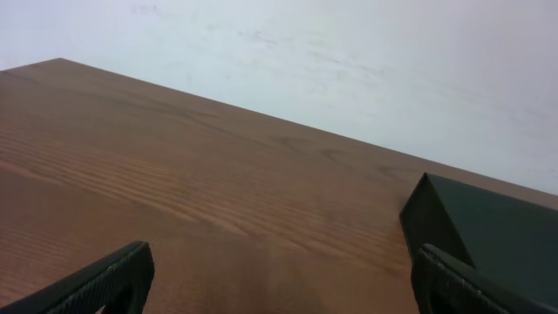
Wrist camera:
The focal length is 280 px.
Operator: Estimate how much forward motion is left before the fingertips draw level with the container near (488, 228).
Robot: around 0.170 metres
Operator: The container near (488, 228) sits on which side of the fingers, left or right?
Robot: right
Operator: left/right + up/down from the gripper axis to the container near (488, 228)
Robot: right by 0.226 metres and down by 0.131 metres
